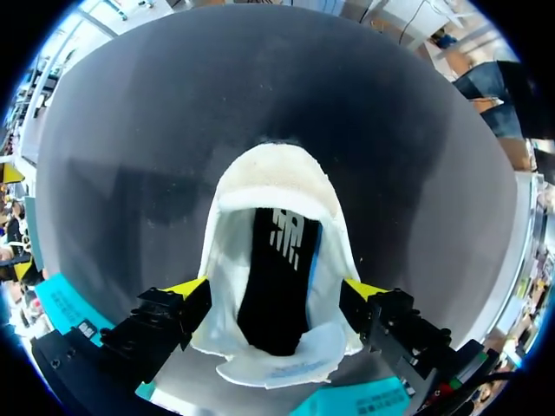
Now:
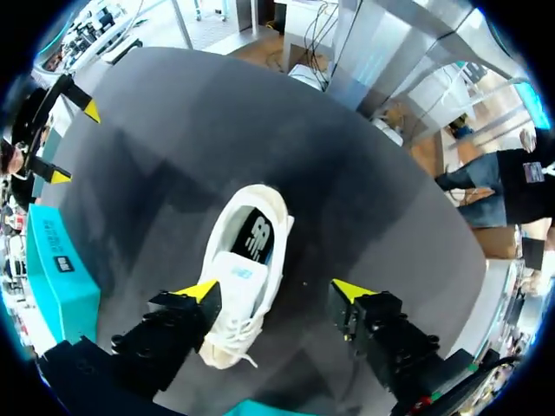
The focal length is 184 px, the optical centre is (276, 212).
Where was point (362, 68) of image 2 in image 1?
out of view
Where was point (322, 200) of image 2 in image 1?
[352, 134]
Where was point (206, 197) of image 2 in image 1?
[187, 189]
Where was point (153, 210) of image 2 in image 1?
[134, 235]
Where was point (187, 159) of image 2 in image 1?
[145, 151]
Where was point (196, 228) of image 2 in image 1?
[192, 237]
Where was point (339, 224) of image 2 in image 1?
[384, 161]
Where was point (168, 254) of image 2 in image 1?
[176, 280]
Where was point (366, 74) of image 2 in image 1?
out of view
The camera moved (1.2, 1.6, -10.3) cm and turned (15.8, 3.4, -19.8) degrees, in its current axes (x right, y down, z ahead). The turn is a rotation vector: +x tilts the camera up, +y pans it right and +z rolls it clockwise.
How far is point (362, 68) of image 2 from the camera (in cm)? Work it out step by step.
Match in image 1: out of view, so can't triangulate
Depth ≈ 40.0 cm
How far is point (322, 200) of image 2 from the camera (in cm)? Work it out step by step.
Match in image 1: (352, 134)
Lens distortion: too large to triangulate
Depth ≈ 29.1 cm
